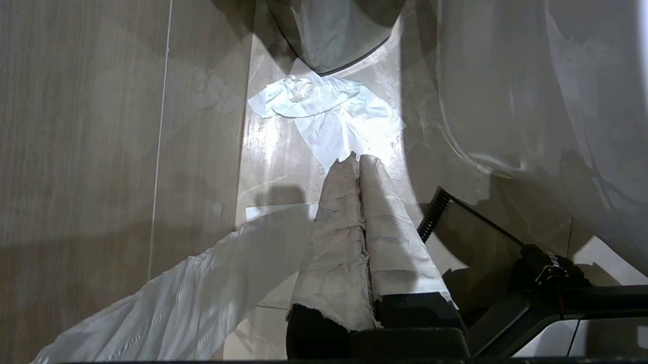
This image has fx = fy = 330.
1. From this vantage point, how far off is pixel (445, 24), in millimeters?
Roughly 564 mm.
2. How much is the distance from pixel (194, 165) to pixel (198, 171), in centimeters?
Roughly 1.4 cm.
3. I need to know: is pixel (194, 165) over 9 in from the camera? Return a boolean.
True
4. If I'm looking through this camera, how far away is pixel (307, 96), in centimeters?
Roughly 58.1 cm.
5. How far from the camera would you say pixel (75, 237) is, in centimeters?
Roughly 23.1 cm.
